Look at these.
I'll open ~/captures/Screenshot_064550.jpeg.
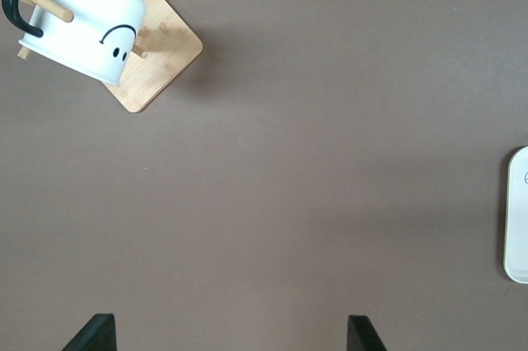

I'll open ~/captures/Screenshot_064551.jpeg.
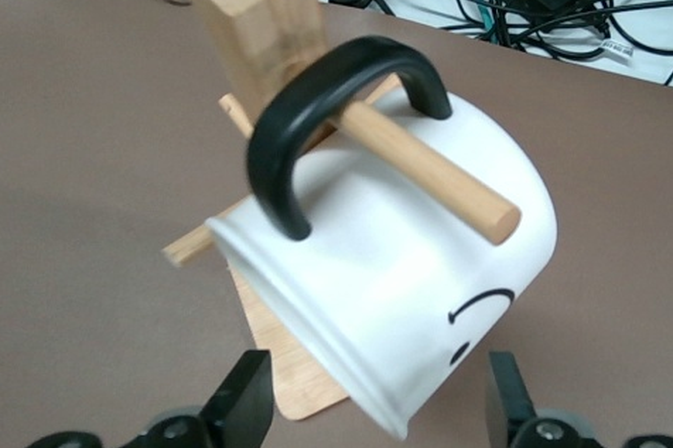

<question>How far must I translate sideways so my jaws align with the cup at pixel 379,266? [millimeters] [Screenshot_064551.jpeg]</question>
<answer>Right: 1 mm.</answer>
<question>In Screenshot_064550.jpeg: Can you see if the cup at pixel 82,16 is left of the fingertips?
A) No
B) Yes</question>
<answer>B) Yes</answer>
